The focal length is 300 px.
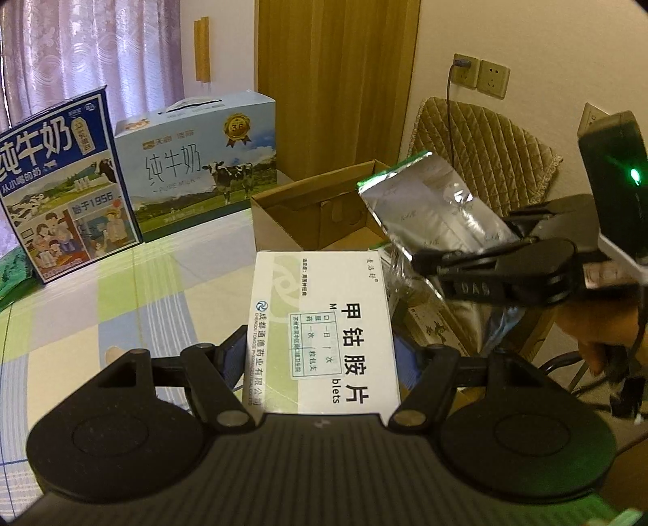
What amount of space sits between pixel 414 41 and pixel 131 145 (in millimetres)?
807

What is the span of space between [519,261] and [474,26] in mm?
791

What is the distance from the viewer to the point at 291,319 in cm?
14.3

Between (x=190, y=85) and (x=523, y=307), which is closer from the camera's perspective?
(x=523, y=307)

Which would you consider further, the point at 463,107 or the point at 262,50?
the point at 463,107

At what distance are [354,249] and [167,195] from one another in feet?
1.067

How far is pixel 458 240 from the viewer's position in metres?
0.212

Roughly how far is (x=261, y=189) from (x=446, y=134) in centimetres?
52.0

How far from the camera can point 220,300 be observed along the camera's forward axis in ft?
1.305

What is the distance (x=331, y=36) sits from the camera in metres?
0.566

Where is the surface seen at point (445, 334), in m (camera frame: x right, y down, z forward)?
(0.148, 0.091, 0.336)

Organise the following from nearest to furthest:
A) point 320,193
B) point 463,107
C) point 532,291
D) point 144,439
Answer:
1. point 144,439
2. point 532,291
3. point 320,193
4. point 463,107

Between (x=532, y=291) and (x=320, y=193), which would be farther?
(x=320, y=193)

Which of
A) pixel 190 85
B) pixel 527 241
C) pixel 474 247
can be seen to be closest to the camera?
pixel 527 241

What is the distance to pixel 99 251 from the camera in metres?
0.423

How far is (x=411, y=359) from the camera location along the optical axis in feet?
0.363

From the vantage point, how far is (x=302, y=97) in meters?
0.631

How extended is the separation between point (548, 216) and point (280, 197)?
0.300 m

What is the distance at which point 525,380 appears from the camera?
0.231ft

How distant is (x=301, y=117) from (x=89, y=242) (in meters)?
0.533

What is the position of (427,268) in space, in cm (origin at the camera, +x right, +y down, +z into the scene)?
(8.3, 0.8, 22.8)

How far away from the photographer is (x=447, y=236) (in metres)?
0.218

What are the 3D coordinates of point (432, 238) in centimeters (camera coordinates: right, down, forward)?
(8.7, -1.6, 22.9)
